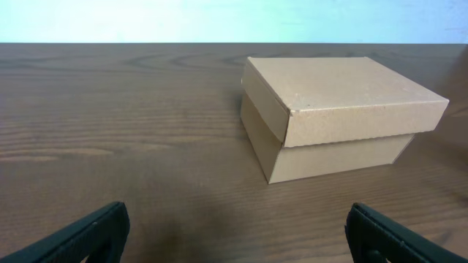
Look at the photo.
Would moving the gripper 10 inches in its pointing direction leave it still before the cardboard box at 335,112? no
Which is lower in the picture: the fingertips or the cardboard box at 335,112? the fingertips
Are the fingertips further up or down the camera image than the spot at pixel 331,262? up
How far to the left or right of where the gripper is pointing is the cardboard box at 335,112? right by 3.8 inches
